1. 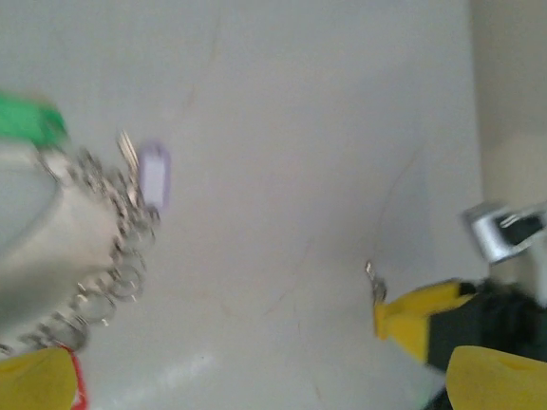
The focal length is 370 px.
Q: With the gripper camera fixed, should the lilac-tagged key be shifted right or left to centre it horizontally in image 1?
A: right
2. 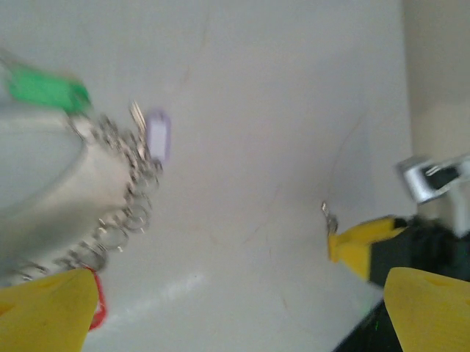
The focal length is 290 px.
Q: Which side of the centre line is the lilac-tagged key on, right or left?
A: left
